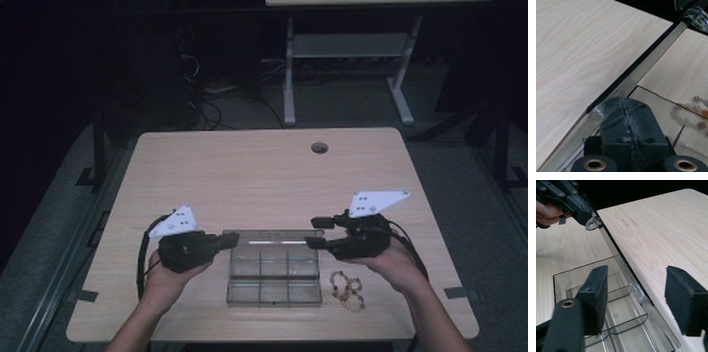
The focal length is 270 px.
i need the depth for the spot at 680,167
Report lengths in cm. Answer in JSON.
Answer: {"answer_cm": 7.2}
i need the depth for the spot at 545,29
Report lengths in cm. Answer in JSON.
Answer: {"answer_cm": 43.2}
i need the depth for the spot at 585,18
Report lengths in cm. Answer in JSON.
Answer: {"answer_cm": 49.1}
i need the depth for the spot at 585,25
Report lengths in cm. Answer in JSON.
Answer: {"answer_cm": 46.9}
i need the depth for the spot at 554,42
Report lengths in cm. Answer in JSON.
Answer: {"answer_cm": 40.9}
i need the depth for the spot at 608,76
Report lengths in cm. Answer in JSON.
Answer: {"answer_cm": 36.9}
